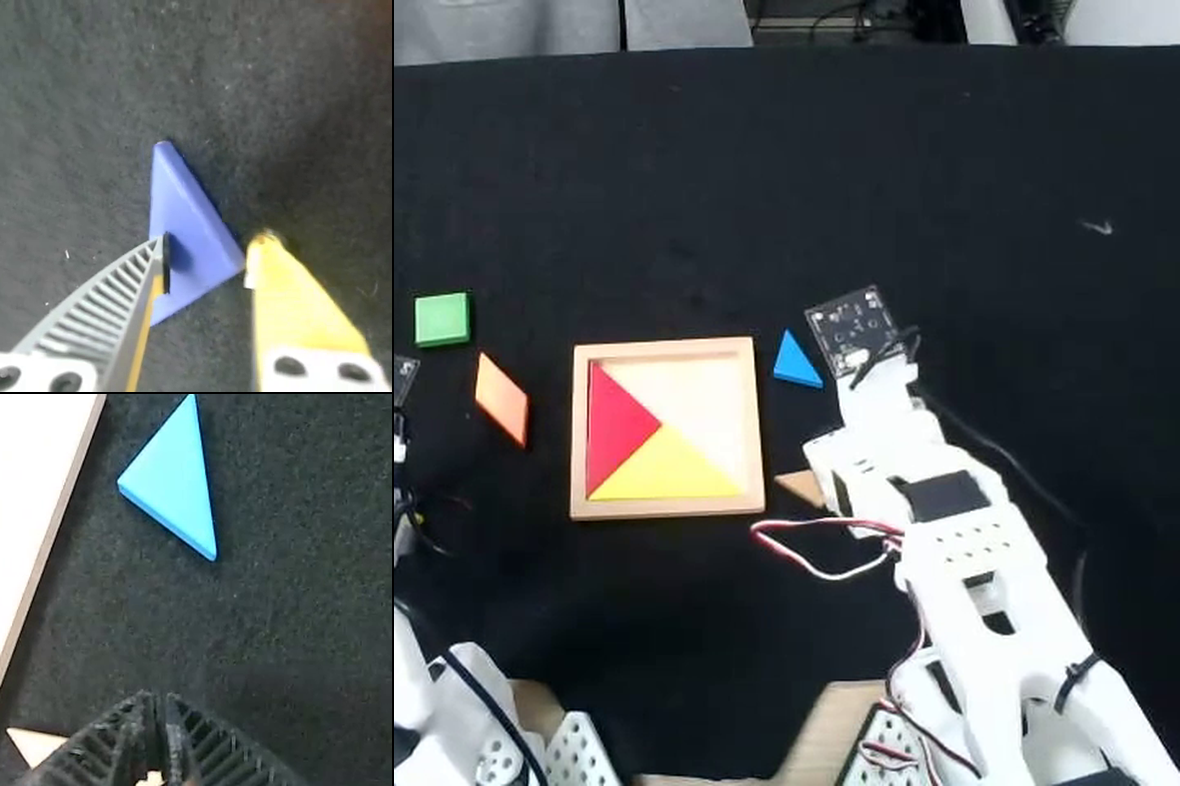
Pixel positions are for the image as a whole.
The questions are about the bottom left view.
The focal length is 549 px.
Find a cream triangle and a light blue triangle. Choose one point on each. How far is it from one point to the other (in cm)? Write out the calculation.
Cream triangle: at (37, 746), depth ≈ 14.5 cm
Light blue triangle: at (176, 474), depth ≈ 15.2 cm
Gap across the image ≈ 8.2 cm
Depth gap = 15.2 − 14.5 = 0.7 cm
Distance = √(gap across the image² + depth gap²) = √(8.2² + 0.7²) = 8.2 cm
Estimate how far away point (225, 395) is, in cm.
16.4
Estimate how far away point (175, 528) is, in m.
0.15
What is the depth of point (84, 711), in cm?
15.2
